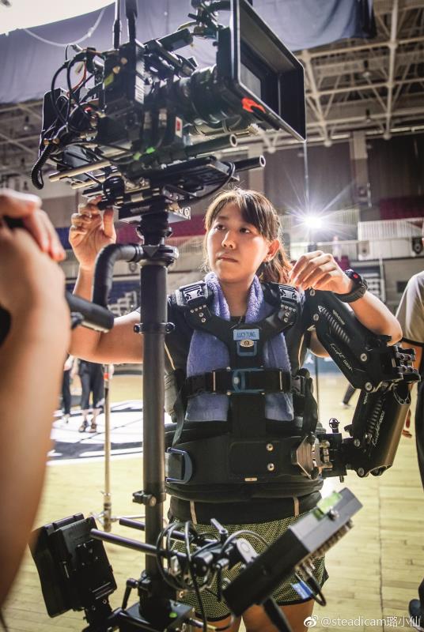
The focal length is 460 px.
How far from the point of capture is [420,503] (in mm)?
3369

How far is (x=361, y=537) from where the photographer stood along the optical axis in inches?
112

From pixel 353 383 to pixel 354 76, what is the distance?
43.0 feet

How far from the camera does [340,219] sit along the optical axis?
1399cm

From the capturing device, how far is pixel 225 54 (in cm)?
77

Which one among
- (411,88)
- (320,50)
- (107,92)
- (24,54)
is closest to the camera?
(107,92)

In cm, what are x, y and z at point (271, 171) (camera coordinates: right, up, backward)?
(186, 449, -1422)

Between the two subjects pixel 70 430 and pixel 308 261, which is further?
pixel 70 430

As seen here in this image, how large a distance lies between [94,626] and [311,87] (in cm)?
1225

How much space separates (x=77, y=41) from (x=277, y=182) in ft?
40.0

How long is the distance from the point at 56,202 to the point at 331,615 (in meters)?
16.3

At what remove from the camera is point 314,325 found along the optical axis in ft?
4.07

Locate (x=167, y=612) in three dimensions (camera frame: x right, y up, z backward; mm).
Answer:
(-70, -466, -717)

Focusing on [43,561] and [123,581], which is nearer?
[43,561]

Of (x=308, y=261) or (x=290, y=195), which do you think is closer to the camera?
(x=308, y=261)

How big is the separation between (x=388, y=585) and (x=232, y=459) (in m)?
1.78

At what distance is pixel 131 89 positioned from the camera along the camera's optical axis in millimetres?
793

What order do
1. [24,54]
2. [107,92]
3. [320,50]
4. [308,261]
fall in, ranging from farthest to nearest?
[320,50]
[24,54]
[308,261]
[107,92]

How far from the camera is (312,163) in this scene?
45.8 ft

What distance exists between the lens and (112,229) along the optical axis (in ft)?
3.16

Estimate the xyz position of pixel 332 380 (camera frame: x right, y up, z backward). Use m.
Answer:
(2.93, -1.56, -11.09)

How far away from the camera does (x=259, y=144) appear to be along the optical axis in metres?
13.8

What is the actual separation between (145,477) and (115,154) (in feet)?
1.93
